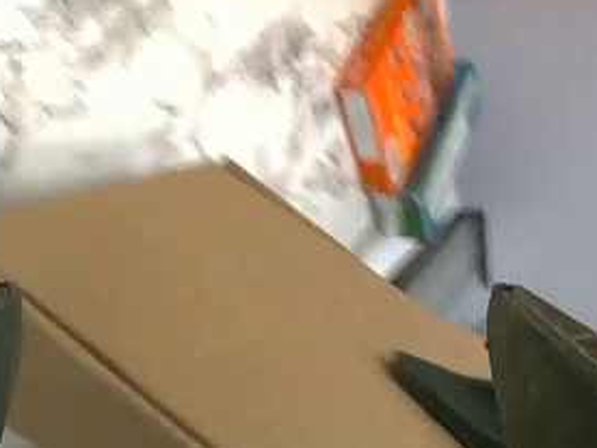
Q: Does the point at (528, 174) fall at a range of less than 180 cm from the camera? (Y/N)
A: Y
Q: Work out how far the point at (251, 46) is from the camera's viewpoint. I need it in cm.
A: Looking through the camera, the point at (251, 46) is about 48.5 cm away.
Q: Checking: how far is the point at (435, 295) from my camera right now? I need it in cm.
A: The estimated depth of the point at (435, 295) from the camera is 81.0 cm.
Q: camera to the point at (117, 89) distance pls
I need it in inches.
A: The estimated depth of the point at (117, 89) from the camera is 14.9 in.
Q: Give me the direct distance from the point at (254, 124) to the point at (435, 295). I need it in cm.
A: Measured in 3D, the distance from the point at (254, 124) to the point at (435, 295) is 37.7 cm.
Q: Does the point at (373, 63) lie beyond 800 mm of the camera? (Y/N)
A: N
